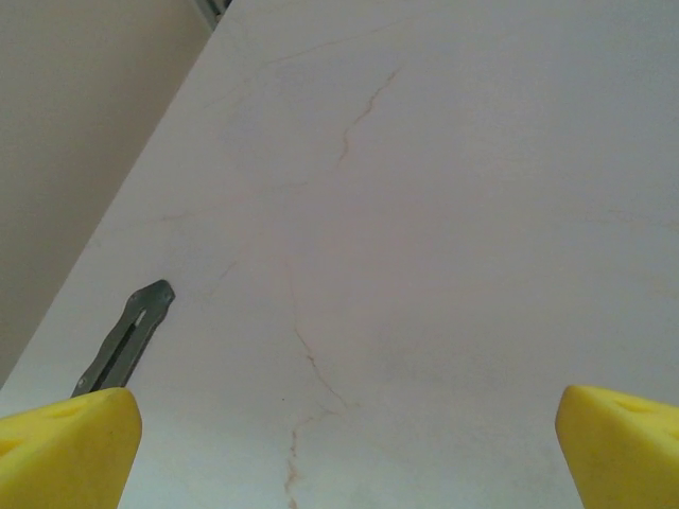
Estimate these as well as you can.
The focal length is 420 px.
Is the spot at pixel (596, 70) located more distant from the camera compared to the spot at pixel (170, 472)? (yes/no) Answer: yes
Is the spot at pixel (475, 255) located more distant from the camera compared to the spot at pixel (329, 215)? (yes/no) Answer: no
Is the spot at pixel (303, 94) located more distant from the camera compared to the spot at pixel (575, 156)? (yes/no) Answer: yes
